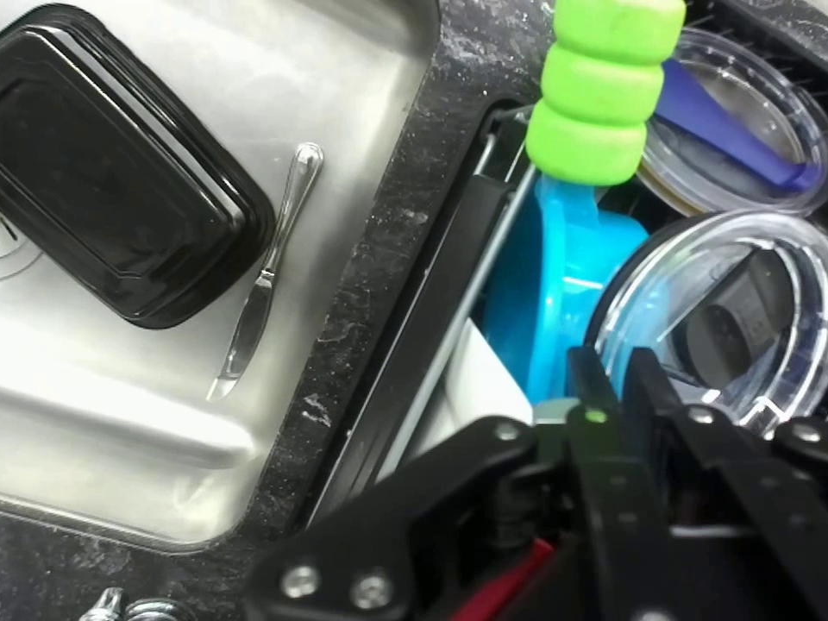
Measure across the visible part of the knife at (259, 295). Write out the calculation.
Real size ≈ 22.6 cm
Endpoints: (224, 396), (314, 145)
Size in the image = √((314 - 224)² + (396 - 145)²) = 267 px
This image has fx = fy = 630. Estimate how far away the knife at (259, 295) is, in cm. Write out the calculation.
Depth = focal length × real size / size in the image = 630 × 22.6 / 267 = 53.3 cm
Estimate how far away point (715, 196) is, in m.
0.211
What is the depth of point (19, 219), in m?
0.451
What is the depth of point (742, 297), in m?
0.187
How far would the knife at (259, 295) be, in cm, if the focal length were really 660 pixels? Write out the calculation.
Depth = focal length × real size / size in the image = 660 × 22.6 / 267 = 55.9 cm
